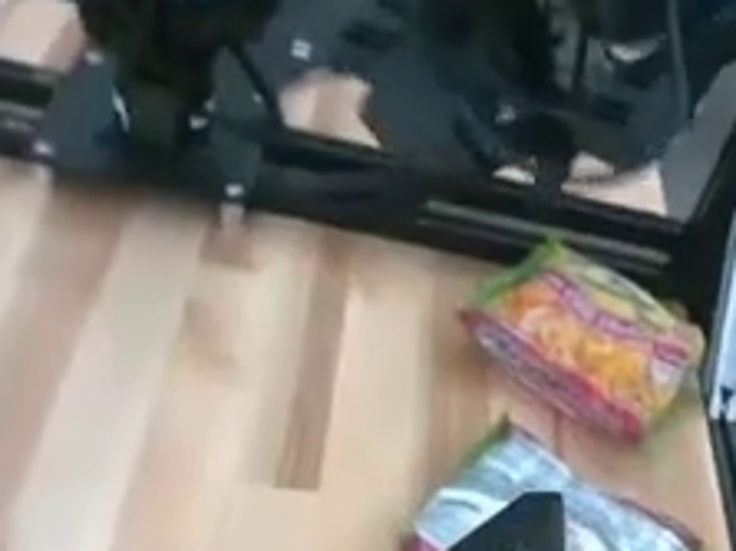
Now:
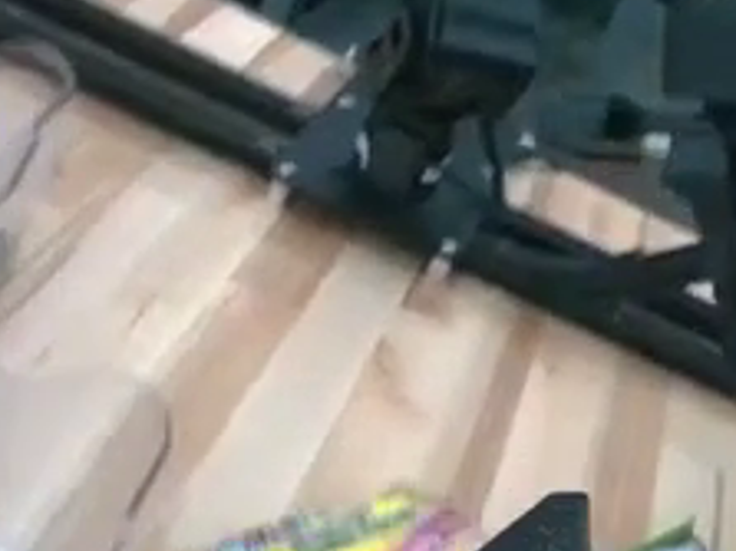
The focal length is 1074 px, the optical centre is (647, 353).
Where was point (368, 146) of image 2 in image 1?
[124, 105]
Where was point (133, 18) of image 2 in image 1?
out of view
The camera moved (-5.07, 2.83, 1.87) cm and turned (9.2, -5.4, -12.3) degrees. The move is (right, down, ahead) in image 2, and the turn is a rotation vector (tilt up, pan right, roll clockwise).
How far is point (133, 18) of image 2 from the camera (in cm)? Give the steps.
Match in image 1: out of view, so can't triangulate
Depth by eye ~ 73.6 cm
